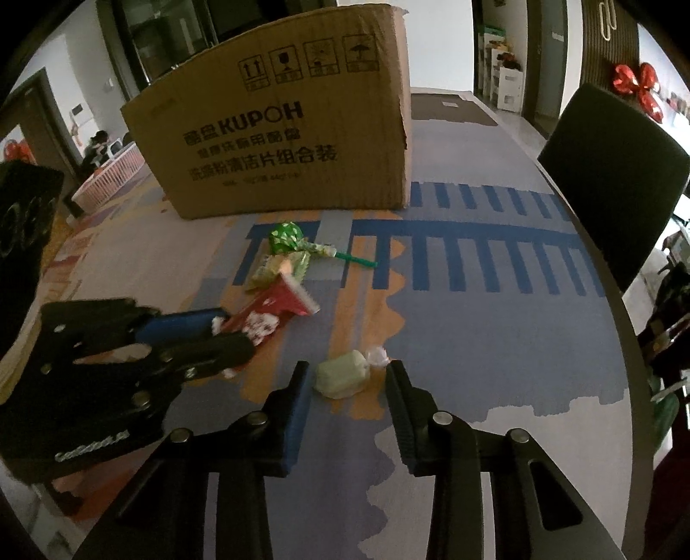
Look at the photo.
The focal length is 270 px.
> distance from camera to the surface at [475, 229] (cm)? Tell me briefly.
That's 17.7 centimetres.
> How far does the surface at [161, 332] sit from the surface at [492, 93] (cm)? Tell me briefly.
I'd say 398.5 centimetres.
> Tell me the distance from the viewpoint to the surface at [443, 398]. In cm, please. Tell me briefly.
It's roughly 11.8 centimetres from the lens.
> What distance is there between the surface at [475, 229] and the surface at [443, 398] (cm)? Tell me briefly.
Roughly 12.5 centimetres.
> Camera-to-surface at [492, 93] range (cm)? Tell me briefly.
Roughly 231.7 centimetres.
> Check whether the distance from the camera to the surface at [161, 332] exceeds 6 centimetres. Write 1 for yes and 0 for no.
1
